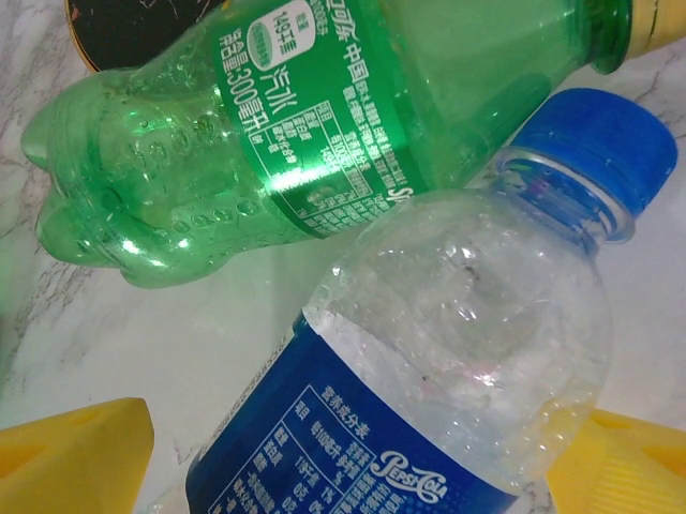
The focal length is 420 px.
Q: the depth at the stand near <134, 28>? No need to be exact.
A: 6 in.
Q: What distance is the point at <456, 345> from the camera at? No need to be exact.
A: 3 in.
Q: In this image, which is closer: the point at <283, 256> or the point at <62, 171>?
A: The point at <62, 171>.
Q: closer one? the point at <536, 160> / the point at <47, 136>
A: The point at <536, 160>.
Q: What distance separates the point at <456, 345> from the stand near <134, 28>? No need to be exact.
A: 6 in.
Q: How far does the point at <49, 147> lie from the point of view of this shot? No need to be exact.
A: 4 in.
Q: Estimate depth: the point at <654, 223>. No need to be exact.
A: 4 in.
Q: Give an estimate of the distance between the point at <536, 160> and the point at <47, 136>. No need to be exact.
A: 5 in.
